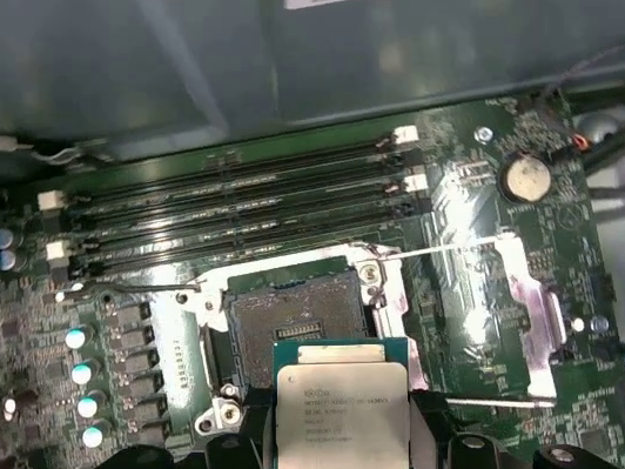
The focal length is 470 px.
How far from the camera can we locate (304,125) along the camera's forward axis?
206 mm

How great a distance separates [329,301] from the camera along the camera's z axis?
203 millimetres

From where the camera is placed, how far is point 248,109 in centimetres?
17.3

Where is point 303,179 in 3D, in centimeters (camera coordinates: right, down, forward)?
(-0.4, -2.4, 20.6)

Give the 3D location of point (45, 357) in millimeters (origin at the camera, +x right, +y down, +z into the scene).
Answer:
(-116, 54, 202)

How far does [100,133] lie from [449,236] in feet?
0.498

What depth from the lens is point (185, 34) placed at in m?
0.110

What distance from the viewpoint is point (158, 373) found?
7.98 inches

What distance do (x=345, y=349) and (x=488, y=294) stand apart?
0.289 ft

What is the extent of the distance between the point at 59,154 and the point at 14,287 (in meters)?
0.066

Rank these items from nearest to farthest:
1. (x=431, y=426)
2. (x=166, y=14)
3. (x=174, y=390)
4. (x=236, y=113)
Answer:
(x=166, y=14) → (x=431, y=426) → (x=236, y=113) → (x=174, y=390)

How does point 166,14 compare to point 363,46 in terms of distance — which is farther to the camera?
point 363,46

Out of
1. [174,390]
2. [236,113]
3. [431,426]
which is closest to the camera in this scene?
[431,426]

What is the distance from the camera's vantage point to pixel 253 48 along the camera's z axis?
0.408 ft

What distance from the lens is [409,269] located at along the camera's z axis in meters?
0.209

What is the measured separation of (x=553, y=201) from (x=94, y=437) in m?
0.227

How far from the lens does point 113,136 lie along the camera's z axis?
7.26 inches

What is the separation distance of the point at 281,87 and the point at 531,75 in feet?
0.372

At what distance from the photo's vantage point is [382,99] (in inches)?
7.66

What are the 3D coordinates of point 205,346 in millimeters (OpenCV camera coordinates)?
(-46, 47, 199)

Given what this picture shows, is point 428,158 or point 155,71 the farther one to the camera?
point 428,158

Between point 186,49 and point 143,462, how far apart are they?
99 mm

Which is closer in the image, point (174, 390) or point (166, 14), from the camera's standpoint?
point (166, 14)
